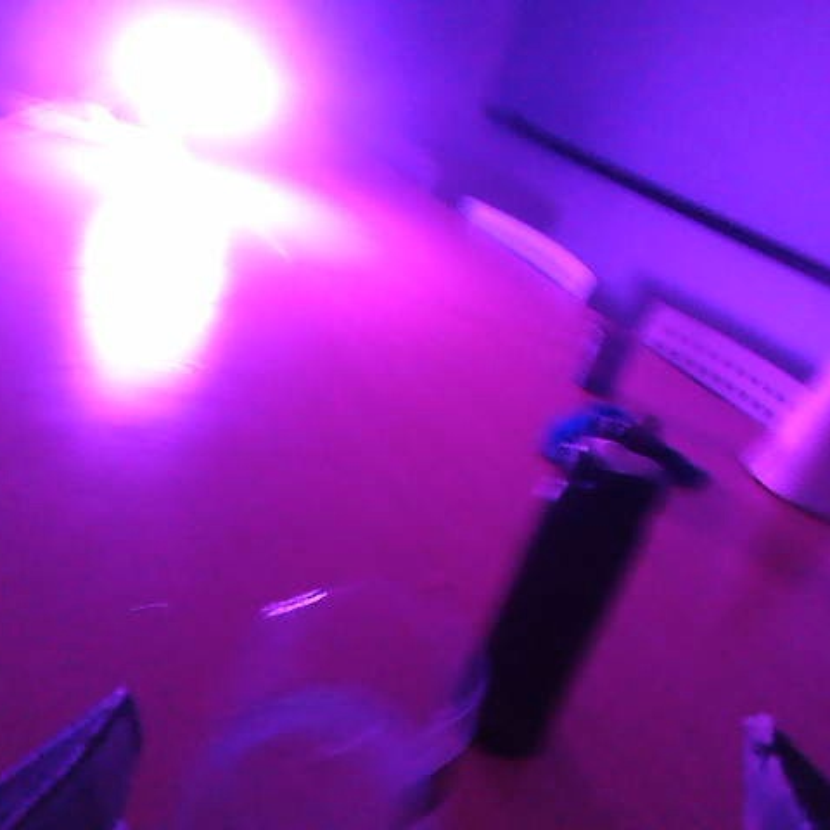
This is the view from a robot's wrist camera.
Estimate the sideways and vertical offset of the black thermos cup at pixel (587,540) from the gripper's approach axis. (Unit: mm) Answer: 47 mm right / 193 mm down
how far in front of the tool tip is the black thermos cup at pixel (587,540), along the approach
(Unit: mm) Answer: 285 mm
